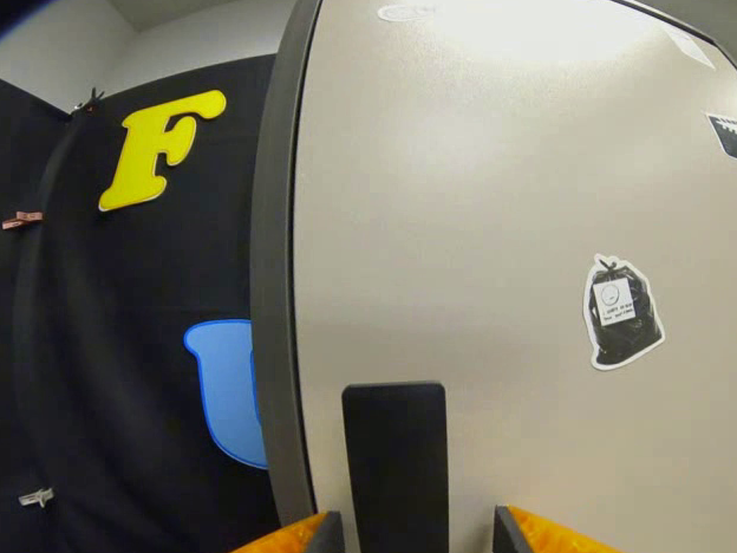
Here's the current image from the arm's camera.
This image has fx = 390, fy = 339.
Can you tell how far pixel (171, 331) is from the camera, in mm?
633 millimetres

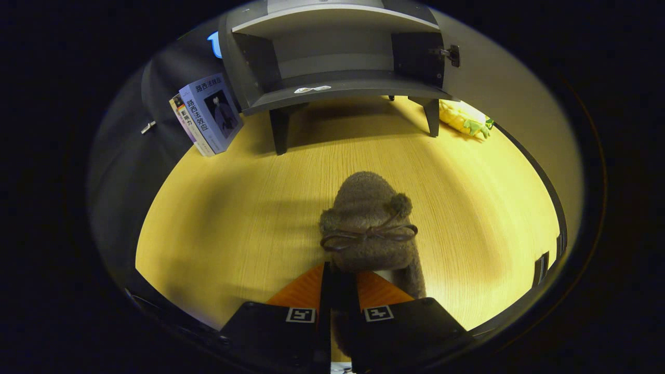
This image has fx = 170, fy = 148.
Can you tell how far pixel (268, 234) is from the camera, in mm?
208 millimetres

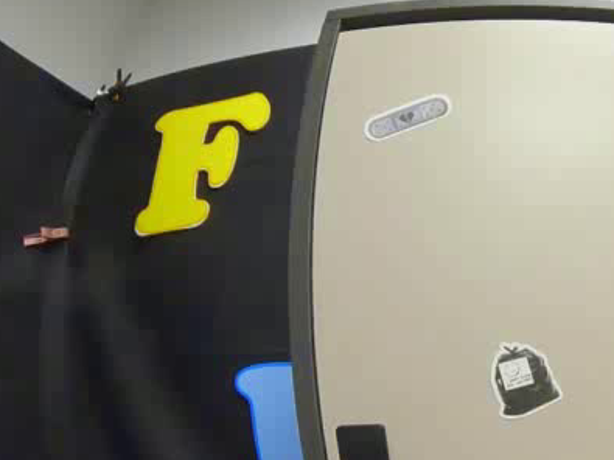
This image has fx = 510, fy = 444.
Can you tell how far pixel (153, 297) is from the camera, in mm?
952 millimetres

